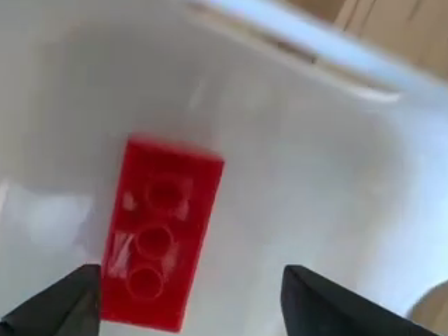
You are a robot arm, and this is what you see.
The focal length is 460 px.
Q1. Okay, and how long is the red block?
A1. 63mm

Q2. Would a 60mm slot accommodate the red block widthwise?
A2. yes

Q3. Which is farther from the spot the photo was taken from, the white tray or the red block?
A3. the white tray

